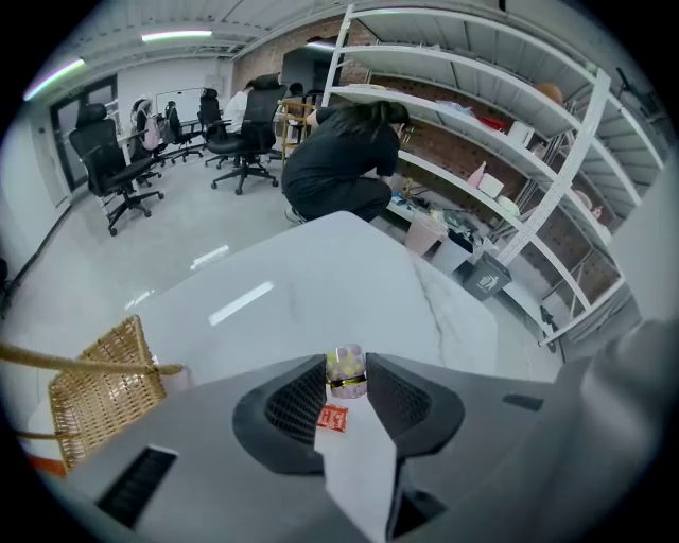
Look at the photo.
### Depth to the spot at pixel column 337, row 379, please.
0.10 metres.

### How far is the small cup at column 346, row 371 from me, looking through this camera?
0.10 metres.

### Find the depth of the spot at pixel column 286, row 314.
0.21 metres.

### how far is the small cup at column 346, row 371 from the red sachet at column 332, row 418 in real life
0.09 metres.

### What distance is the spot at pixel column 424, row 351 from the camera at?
0.22 metres.

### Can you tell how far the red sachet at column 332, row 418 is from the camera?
0.13 metres.

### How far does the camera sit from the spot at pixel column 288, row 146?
1.06 metres.

